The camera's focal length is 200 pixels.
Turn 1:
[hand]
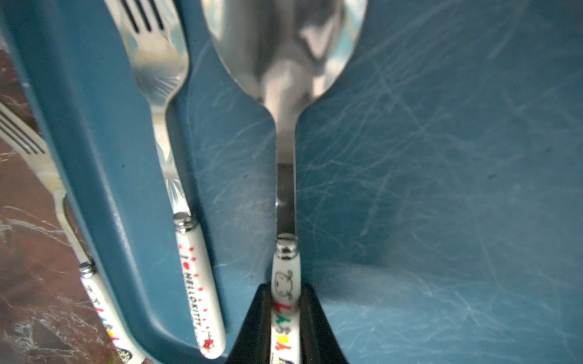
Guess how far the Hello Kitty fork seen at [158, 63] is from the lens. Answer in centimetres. 6.5
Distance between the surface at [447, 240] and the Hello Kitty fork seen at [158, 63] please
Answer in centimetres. 11.4
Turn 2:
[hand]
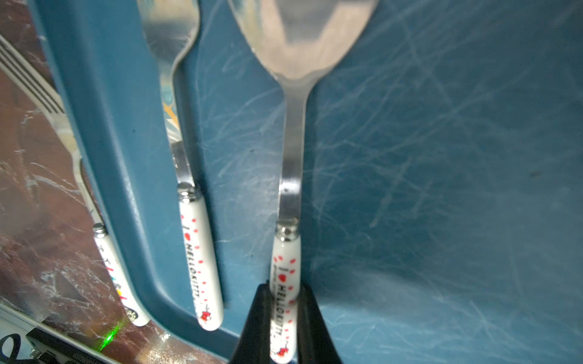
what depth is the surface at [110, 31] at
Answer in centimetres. 7.4
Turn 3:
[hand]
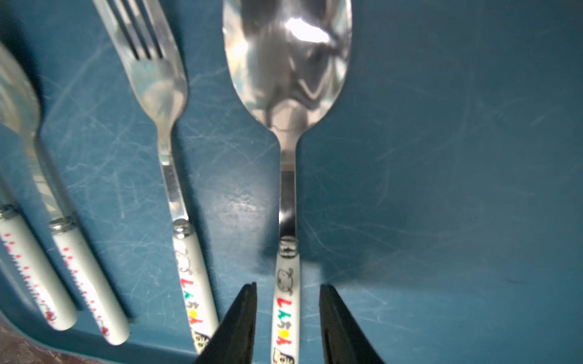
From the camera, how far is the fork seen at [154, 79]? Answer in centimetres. 7.6
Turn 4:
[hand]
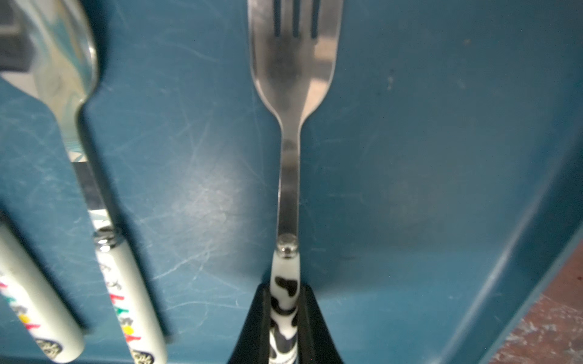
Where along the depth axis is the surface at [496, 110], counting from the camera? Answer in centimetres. 6.3
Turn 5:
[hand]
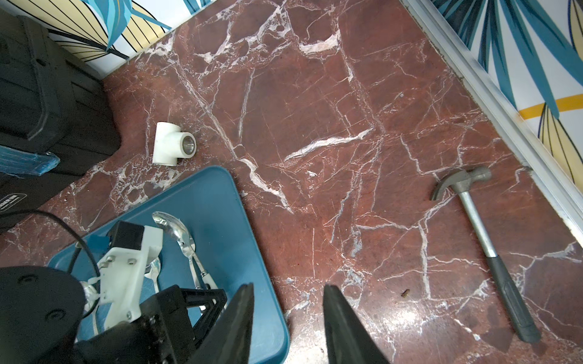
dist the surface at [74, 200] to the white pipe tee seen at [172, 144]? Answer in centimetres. 25.2
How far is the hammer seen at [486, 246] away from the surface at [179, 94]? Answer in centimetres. 48.5
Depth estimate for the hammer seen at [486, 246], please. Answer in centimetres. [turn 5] 22.7
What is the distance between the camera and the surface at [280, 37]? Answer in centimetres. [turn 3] 6.5
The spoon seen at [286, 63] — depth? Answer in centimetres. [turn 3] 6.8
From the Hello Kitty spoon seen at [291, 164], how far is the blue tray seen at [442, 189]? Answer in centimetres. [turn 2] 4.6
